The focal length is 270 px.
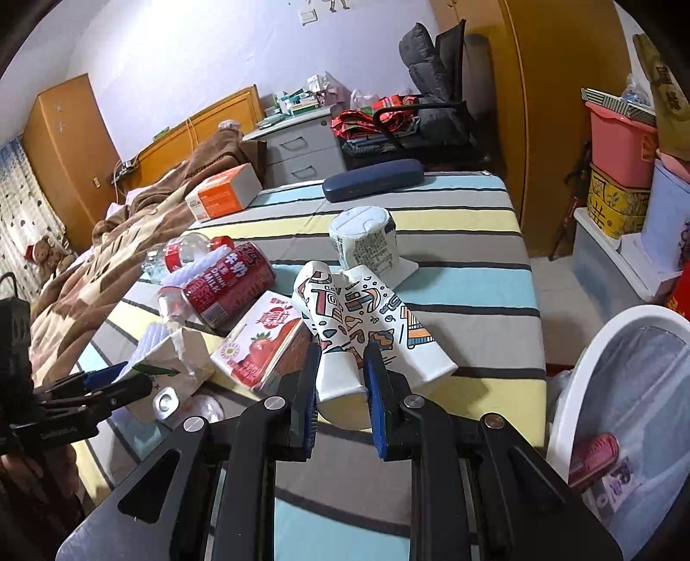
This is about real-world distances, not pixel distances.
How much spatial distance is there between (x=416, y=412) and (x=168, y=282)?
1.013 ft

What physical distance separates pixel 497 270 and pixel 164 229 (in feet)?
2.82

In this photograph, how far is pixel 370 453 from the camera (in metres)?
0.13

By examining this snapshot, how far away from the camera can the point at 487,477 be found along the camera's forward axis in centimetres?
4.8

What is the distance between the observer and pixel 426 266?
0.23m

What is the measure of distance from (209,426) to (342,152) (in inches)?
42.61

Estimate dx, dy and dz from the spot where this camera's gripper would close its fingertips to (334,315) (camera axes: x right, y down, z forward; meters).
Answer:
(-0.003, -0.024, -0.014)

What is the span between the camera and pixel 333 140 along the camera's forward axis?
0.94 meters

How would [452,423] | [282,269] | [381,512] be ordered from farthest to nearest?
1. [282,269]
2. [381,512]
3. [452,423]

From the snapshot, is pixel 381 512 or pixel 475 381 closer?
pixel 381 512

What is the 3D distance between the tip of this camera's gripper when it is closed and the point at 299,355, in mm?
51

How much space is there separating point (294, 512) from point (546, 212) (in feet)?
3.24

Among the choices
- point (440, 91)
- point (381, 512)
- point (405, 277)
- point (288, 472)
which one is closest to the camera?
point (381, 512)

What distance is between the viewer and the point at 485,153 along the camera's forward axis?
695mm

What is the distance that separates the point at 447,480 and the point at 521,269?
0.20 metres

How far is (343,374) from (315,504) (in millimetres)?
92

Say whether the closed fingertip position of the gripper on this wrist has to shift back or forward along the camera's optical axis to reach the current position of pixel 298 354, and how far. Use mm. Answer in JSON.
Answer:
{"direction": "forward", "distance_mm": 42}

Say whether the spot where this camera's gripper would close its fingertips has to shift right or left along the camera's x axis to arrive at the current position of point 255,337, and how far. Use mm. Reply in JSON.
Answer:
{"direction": "left", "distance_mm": 58}

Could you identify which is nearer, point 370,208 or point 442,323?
point 442,323

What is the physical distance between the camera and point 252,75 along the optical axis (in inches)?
43.60

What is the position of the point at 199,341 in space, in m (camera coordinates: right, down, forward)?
(-0.108, 0.044, 0.184)

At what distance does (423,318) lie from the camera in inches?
7.36

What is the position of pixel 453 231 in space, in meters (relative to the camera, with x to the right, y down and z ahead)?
(0.117, -0.056, 0.250)

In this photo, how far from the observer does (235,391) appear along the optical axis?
0.18 meters

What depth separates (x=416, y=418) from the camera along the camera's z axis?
69mm

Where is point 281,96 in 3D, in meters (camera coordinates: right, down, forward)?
(-0.310, -1.044, 1.165)

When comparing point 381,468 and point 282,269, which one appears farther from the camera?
point 282,269
